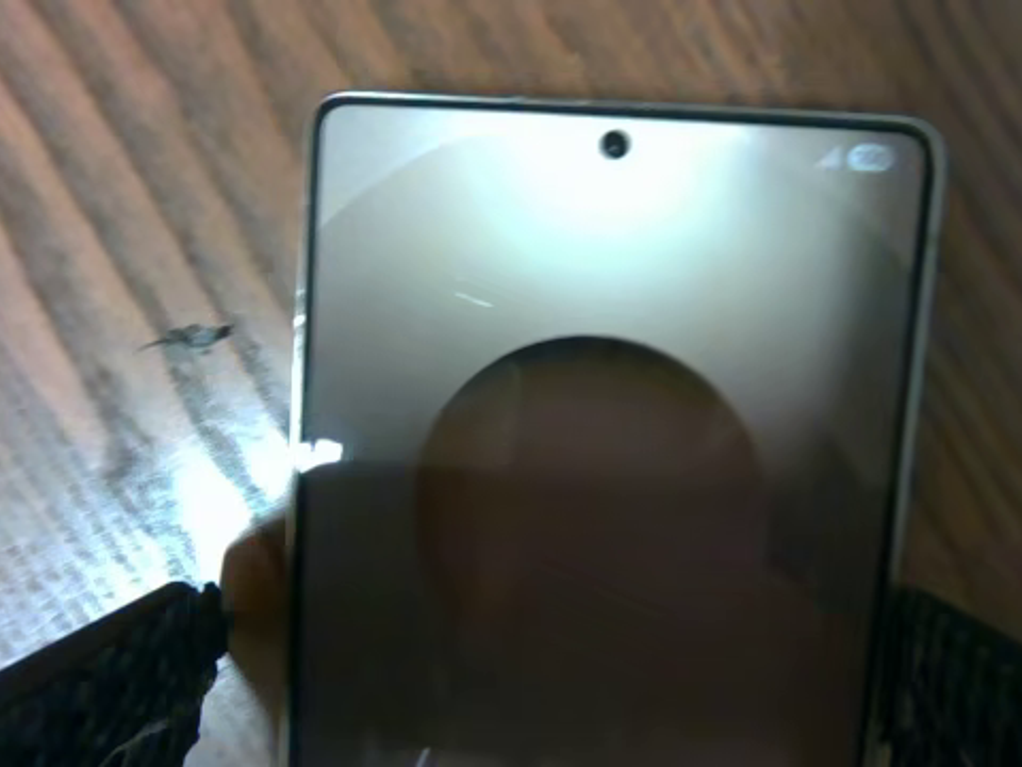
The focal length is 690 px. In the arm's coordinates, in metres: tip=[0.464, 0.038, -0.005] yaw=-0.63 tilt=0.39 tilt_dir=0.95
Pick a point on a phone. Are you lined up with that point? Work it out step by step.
Phone: pixel (618, 280)
Going straight down, the gripper lands at: (539, 628)
Gap right in the picture ≈ 0.009 m
Gap up in the picture ≈ 0.046 m
Picture right, in the arm's axes = (cos(yaw), sin(yaw)) = (cos(-0.63), sin(-0.63)) = (0.808, -0.589)
Picture up, in the arm's axes = (-sin(yaw), cos(yaw)) = (0.589, 0.808)
Move = gap right × picture right + gap up × picture up = 0.009 × (0.808, -0.589) + 0.046 × (0.589, 0.808) = (0.034, 0.032) m
Goal = tip + move = (0.464, 0.038) + (0.034, 0.032) = (0.498, 0.070) m
Length of the move = √(0.034² + 0.032²) = 0.047 m
Lined up (within 0.02 m)? 0.047 ≥ 0.02, so no
